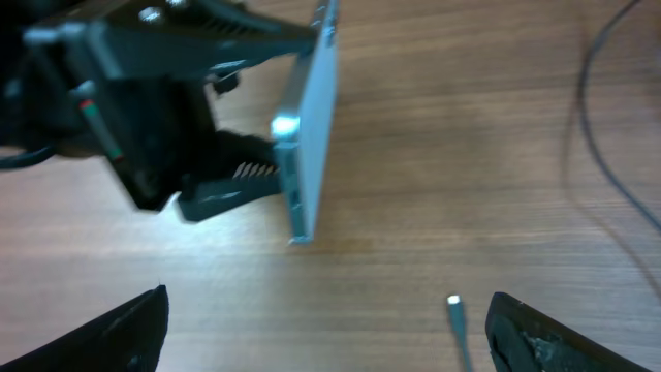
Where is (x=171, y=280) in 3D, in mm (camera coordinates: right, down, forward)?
(-171, 105, 367)

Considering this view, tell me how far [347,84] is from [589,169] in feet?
0.829

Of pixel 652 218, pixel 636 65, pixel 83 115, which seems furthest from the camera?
pixel 636 65

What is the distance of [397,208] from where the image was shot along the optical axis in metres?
0.339

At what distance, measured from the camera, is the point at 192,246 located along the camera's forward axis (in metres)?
0.370

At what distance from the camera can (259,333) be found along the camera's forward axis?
1.122 ft

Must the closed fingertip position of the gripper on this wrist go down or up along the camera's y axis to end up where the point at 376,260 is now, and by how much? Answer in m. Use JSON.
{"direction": "down", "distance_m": 0.041}

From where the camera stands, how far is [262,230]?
1.178 ft

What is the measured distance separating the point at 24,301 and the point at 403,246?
1.463 feet

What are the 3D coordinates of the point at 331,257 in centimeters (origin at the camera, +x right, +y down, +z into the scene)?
(0.4, 7.4, 34.2)

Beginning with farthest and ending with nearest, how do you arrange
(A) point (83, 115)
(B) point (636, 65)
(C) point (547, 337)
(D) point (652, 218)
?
1. (B) point (636, 65)
2. (D) point (652, 218)
3. (A) point (83, 115)
4. (C) point (547, 337)

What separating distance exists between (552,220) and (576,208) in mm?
25

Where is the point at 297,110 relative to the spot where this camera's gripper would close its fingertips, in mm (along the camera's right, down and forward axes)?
(-9, -60, 16)

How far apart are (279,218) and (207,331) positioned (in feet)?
0.462

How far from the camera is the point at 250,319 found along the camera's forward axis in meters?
0.346

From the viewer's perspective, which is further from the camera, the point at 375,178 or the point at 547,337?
the point at 375,178

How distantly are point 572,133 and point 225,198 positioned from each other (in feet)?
1.088

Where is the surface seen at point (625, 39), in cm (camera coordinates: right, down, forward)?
(29.5, -14.4, 32.9)

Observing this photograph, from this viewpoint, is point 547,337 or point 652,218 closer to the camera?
point 547,337

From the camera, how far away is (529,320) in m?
0.076

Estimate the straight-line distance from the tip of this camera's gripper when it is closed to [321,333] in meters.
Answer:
0.263

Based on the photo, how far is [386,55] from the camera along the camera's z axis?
1.207 ft

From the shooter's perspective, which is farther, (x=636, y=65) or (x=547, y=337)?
(x=636, y=65)

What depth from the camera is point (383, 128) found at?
355 millimetres

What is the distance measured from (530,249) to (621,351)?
4.26 inches

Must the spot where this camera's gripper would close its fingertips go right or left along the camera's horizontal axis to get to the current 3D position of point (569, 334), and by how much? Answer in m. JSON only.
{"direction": "right", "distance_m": 0.050}

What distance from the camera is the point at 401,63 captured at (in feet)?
1.193
